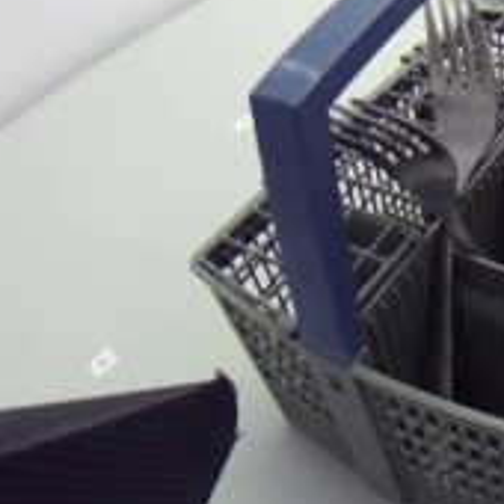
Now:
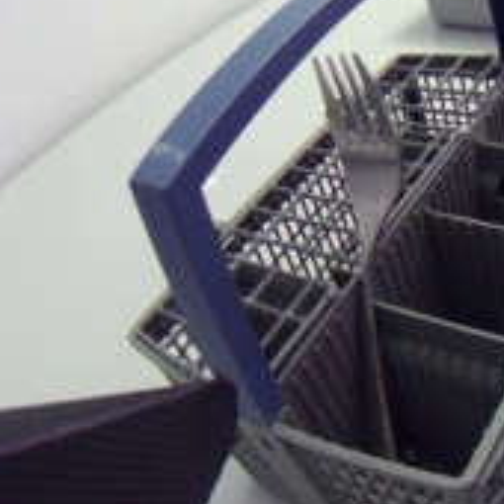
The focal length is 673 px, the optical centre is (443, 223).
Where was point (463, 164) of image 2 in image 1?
out of view
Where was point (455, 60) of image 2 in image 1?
out of view
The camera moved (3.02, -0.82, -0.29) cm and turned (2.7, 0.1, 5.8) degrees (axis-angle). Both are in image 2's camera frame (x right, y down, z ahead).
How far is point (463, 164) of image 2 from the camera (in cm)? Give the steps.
Match in image 1: out of view, so can't triangulate
Depth ~ 29.9 cm
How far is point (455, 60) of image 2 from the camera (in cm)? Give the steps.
Match in image 1: out of view, so can't triangulate
Depth ~ 35.2 cm
